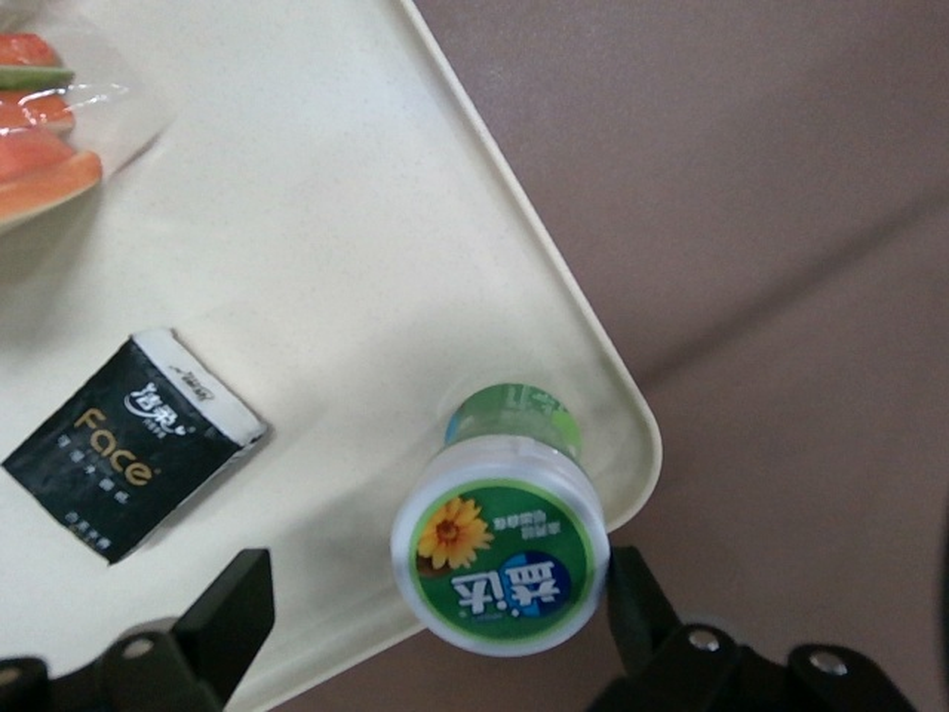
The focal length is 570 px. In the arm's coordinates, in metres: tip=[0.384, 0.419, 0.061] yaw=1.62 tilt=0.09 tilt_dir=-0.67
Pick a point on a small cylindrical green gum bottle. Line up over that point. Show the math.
Small cylindrical green gum bottle: at (500, 552)
Going straight down, the gripper lands at: (445, 553)
Offset right in the image ≈ 0.015 m
Offset up in the image ≈ 0.009 m
Image right, in the arm's axes = (cos(yaw), sin(yaw)) = (cos(1.62), sin(1.62)) = (-0.049, 0.999)
Image up, in the arm's axes = (-sin(yaw), cos(yaw)) = (-0.999, -0.049)
Move = offset right × image right + offset up × image up = 0.015 × (-0.049, 0.999) + 0.009 × (-0.999, -0.049) = (-0.010, 0.015) m
Target = tip + move = (0.384, 0.419) + (-0.010, 0.015) = (0.374, 0.434) m
Length of the move = √((-0.010)² + 0.015²) = 0.018 m
Lined up already (within 0.02 m)? 0.018 < 0.02, so yes
